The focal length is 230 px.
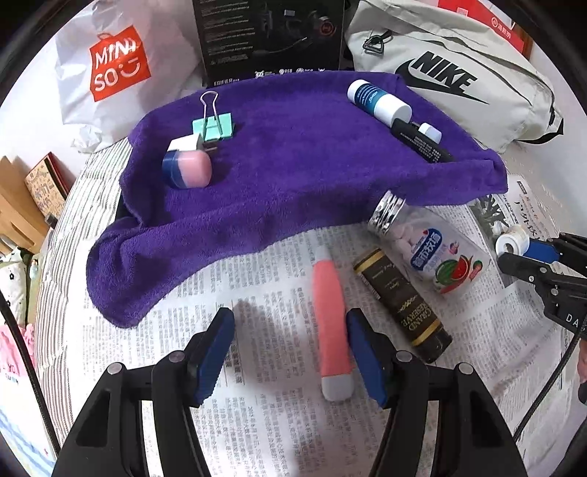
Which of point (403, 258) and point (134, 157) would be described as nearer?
point (403, 258)

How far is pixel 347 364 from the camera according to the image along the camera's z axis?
0.341ft

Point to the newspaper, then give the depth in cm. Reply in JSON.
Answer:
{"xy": [256, 367], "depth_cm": 11.2}

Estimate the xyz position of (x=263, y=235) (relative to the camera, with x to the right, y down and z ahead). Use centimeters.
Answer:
(-1.6, -1.1, 13.2)

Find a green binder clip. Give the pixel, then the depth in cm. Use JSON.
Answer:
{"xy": [213, 124], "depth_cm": 18.8}

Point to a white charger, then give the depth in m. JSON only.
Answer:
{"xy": [185, 143], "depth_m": 0.158}

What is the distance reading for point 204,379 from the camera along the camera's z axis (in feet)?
0.229

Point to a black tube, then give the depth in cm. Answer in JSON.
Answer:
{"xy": [421, 141], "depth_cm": 17.3}

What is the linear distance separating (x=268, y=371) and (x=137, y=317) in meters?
0.093

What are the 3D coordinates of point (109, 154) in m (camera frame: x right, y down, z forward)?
(-0.262, -0.146, 0.222)

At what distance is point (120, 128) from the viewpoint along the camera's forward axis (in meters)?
0.216

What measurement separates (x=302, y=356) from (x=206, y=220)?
0.090 meters

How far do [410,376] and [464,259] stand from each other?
0.081 metres

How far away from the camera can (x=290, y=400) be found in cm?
10.2

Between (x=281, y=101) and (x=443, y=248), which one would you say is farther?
(x=281, y=101)

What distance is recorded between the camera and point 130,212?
0.126 m

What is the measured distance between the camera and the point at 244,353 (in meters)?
0.116

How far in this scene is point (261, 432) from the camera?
0.303ft

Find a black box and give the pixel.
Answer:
[271, 37]

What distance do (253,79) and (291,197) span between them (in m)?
0.206

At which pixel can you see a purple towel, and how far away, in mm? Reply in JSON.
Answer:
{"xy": [293, 173], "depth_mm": 169}

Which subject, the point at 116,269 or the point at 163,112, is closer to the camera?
the point at 116,269

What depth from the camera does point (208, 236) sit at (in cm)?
11.8
